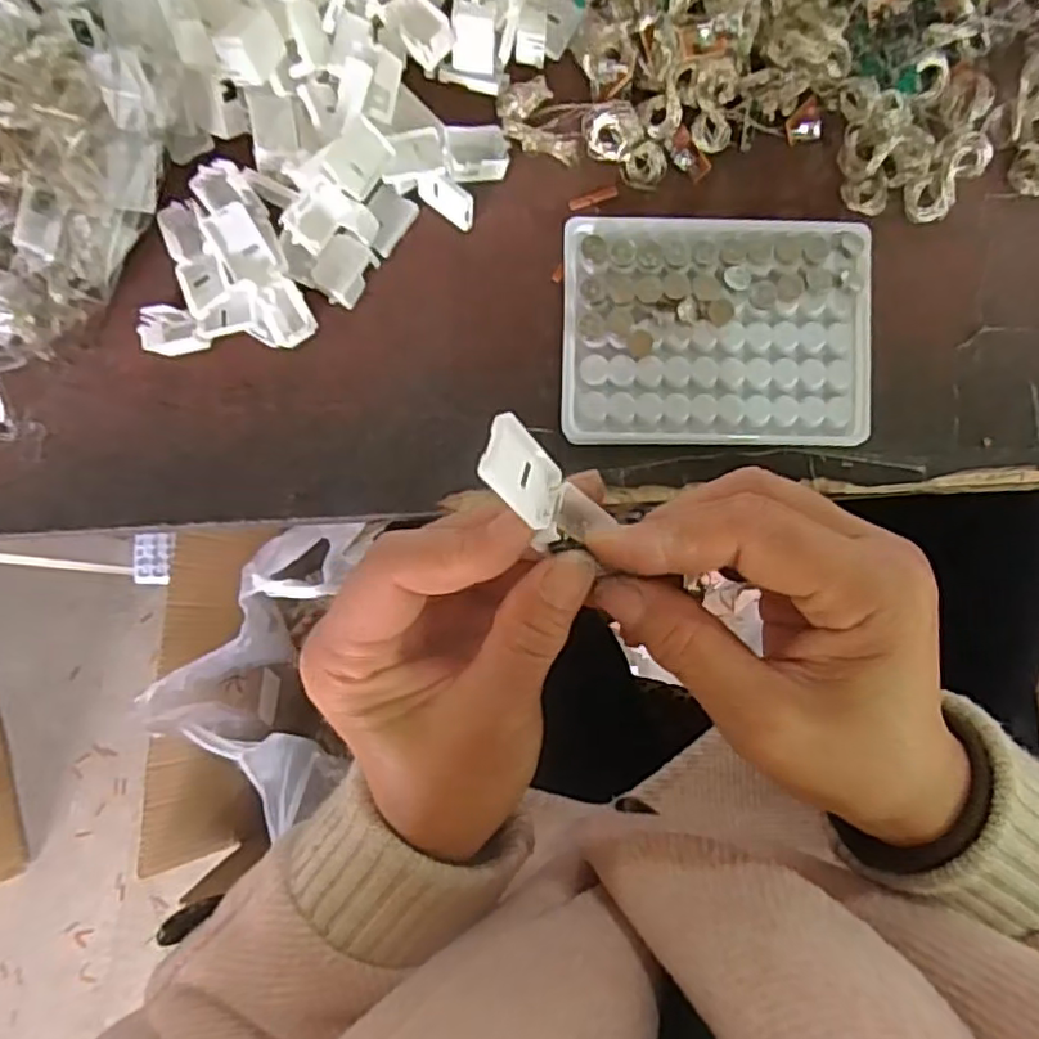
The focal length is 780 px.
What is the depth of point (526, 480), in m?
0.205
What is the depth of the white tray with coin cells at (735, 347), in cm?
33.9
